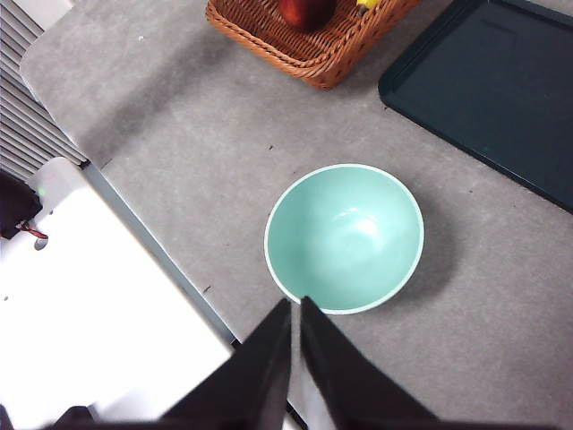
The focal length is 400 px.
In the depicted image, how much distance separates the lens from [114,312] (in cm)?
39.7

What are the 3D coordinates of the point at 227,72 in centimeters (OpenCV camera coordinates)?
(-7.9, -17.1, 48.8)

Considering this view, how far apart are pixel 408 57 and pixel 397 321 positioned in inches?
10.29

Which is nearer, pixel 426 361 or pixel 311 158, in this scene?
pixel 426 361

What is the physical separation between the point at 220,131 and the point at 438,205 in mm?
247

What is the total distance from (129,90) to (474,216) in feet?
1.459

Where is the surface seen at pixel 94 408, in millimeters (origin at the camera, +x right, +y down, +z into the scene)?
(-177, 173, 361)

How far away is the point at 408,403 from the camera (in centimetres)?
7.0

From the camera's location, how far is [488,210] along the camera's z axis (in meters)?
0.329

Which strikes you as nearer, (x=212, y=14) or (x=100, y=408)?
(x=100, y=408)

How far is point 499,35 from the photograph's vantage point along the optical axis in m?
0.389

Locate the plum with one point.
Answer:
(306,12)

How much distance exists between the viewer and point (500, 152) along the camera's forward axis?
0.341m

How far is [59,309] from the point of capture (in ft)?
1.370

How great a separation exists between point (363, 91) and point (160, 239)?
0.846 feet

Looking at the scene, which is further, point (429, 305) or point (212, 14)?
point (212, 14)

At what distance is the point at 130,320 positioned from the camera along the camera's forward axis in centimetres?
38.8

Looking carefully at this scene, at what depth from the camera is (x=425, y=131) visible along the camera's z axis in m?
0.375
